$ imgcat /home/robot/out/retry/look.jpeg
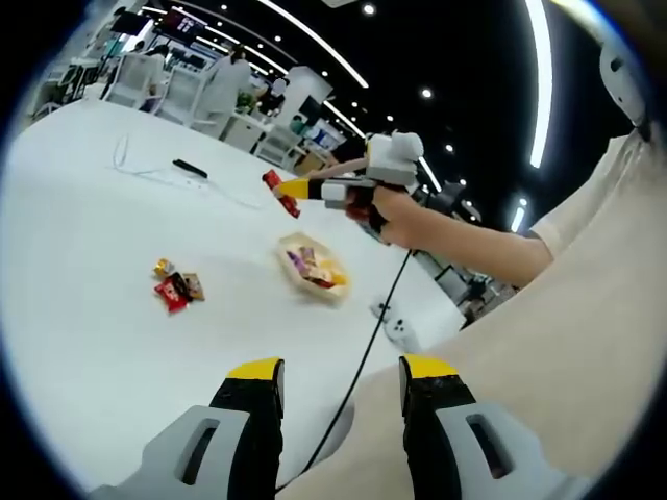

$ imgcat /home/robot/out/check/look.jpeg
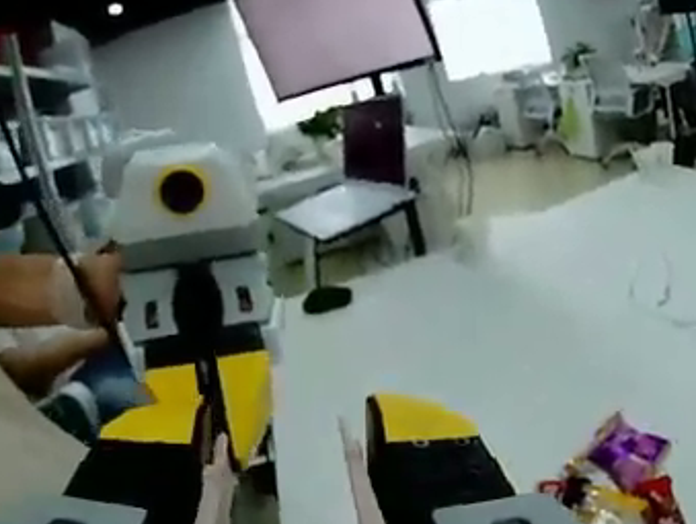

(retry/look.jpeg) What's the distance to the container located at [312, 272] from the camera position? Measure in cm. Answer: 49.1 cm
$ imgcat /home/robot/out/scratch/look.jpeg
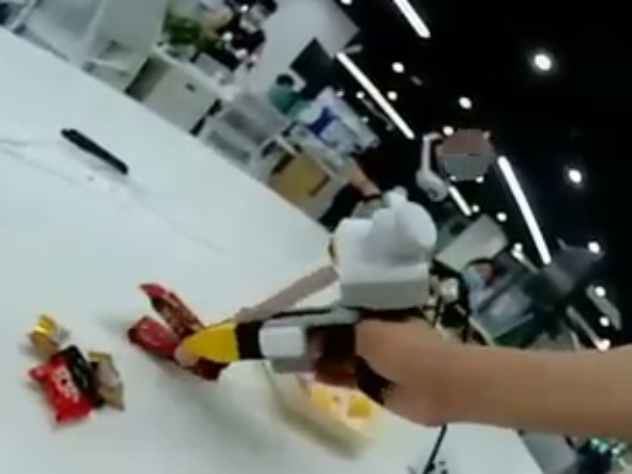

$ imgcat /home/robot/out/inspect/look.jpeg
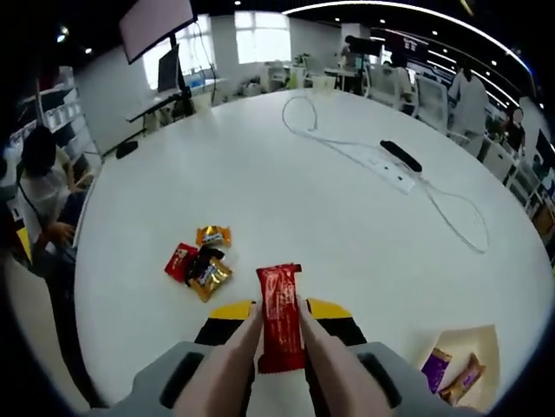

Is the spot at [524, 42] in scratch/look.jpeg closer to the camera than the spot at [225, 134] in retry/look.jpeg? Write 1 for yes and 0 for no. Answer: 0
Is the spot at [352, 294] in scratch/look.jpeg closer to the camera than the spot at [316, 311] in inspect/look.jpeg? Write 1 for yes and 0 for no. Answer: 0
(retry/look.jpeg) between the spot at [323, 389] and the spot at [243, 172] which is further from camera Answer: The spot at [243, 172]
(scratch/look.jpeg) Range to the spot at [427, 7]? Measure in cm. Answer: 429.2 cm
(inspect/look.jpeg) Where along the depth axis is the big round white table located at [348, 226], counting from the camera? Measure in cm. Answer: 21.3 cm
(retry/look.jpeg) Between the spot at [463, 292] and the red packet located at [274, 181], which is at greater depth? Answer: The spot at [463, 292]
